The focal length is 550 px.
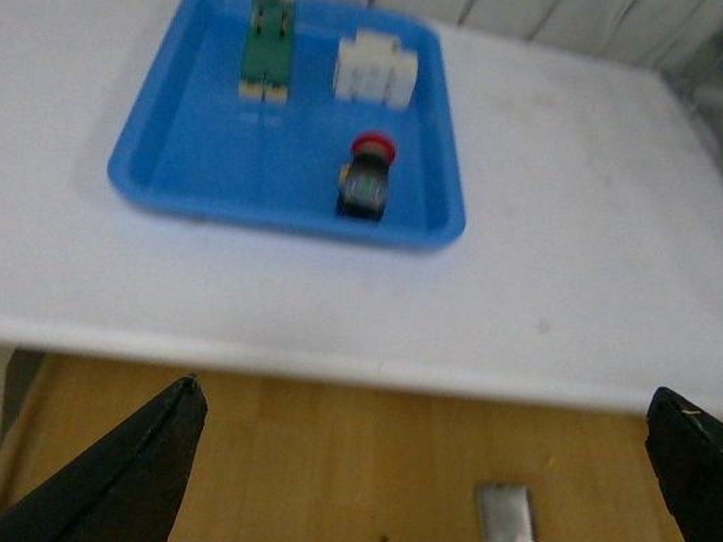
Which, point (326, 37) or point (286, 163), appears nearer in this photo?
point (286, 163)

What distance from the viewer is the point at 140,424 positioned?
8.3 centimetres

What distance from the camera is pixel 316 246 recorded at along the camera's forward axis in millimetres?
421

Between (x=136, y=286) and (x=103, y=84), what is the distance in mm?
222

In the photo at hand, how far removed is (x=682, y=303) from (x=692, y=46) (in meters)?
0.383

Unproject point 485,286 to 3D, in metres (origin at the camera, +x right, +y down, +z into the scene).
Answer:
(0.098, 0.012, 0.433)

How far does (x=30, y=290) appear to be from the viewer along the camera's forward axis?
35.3 centimetres

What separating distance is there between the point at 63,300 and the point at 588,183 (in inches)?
18.61

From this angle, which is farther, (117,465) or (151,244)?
(151,244)

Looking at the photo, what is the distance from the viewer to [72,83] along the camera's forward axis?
47.5 centimetres

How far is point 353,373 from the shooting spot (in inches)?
14.57

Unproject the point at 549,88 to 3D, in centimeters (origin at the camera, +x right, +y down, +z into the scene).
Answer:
(22.0, -21.4, 63.8)

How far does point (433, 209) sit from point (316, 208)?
0.097 meters

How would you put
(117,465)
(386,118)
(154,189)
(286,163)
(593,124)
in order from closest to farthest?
(117,465) < (154,189) < (286,163) < (386,118) < (593,124)

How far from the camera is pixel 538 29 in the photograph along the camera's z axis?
65.8 cm

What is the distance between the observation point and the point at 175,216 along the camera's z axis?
41.0cm

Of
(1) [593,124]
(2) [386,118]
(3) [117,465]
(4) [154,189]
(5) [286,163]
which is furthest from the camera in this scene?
(1) [593,124]

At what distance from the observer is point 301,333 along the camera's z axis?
0.373 meters

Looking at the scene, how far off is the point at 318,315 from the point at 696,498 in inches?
12.27

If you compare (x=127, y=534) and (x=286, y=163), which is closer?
(x=127, y=534)

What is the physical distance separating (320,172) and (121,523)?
0.412m

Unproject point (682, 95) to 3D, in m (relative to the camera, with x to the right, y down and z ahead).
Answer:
(0.416, -0.227, 0.700)

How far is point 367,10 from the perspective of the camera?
1.918 feet
